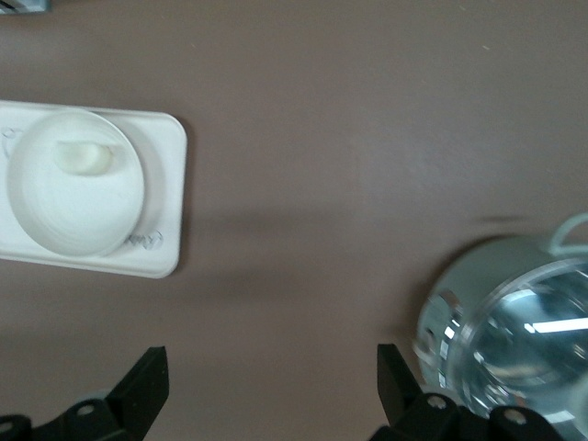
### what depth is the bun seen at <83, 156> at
Depth: 0.466 meters.

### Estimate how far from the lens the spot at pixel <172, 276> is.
Looks like 0.493 meters.

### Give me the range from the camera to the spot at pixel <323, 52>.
Roughly 0.445 meters.

